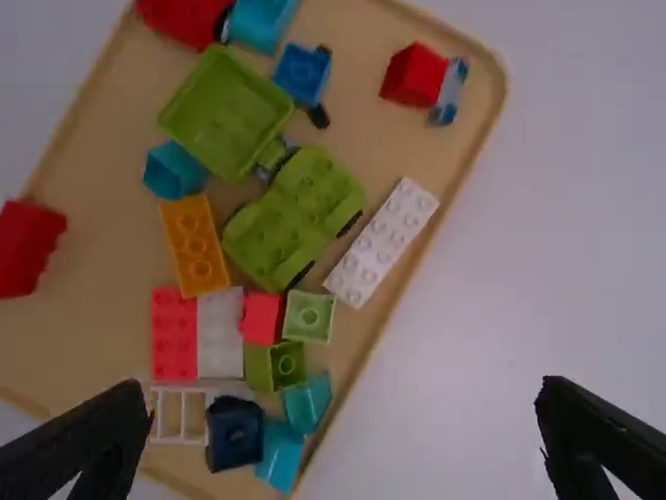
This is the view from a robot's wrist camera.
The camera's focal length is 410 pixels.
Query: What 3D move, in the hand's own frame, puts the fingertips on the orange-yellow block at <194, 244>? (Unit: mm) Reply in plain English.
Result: Go 99 mm left, 41 mm down and 176 mm forward.
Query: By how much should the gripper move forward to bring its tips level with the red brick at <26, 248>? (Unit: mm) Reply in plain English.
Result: 171 mm.
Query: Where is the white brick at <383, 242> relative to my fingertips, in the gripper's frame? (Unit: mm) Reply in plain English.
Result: In the gripper frame, the offset from the fingertips to the white brick at <383, 242> is 28 mm right, 45 mm down and 189 mm forward.
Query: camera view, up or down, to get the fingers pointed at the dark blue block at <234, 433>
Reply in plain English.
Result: Needs to go down.
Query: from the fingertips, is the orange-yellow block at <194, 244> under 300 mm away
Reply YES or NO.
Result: YES.
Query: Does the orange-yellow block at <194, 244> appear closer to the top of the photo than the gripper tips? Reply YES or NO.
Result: YES.
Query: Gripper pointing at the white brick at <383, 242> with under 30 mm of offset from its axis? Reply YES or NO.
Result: NO.
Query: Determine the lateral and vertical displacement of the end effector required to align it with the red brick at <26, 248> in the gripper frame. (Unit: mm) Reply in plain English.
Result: In the tool frame, pointing the fingers straight at the red brick at <26, 248> calls for a shift of 209 mm left and 41 mm down.
